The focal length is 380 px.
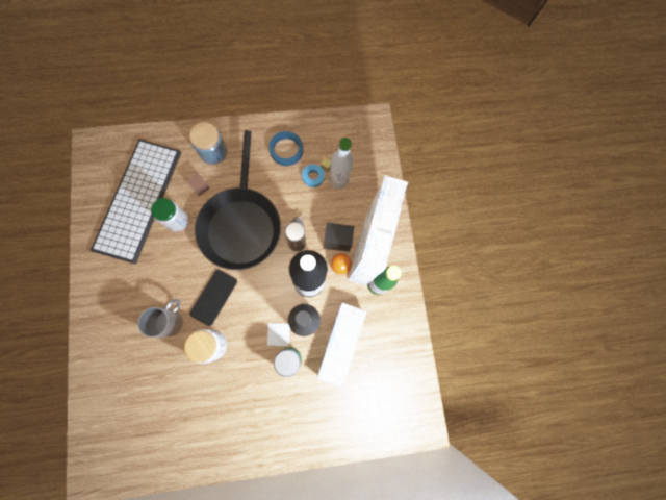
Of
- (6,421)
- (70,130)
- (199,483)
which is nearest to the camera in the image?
(199,483)

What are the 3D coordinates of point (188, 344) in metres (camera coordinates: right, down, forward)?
(-0.352, 0.230, 0.923)

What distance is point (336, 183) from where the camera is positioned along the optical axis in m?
1.11

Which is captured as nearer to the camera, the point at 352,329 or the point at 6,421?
the point at 352,329

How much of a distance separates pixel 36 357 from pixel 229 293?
1126mm

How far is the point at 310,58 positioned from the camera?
1.94 metres

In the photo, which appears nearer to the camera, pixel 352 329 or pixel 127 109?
pixel 352 329

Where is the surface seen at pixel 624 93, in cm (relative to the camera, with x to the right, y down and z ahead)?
(154.6, -82.9, 200.3)

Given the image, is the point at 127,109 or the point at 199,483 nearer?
the point at 199,483

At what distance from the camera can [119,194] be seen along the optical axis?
1088 millimetres

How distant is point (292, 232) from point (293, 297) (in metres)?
0.20

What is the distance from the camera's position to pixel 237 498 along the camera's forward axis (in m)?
0.86

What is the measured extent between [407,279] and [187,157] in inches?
29.51

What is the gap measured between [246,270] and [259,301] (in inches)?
3.85

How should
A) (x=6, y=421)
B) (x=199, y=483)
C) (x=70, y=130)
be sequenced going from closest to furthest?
1. (x=199, y=483)
2. (x=6, y=421)
3. (x=70, y=130)

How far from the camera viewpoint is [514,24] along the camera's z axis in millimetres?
2057

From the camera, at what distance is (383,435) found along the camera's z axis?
100.7cm

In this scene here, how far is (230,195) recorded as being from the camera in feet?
3.59

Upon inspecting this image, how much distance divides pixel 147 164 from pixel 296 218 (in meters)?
0.47

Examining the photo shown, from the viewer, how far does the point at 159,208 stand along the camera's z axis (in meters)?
0.98

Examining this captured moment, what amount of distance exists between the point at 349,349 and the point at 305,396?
18.3 centimetres

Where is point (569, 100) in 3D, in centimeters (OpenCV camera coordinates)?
(123.6, -78.0, 197.6)

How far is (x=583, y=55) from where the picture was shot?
2039 mm
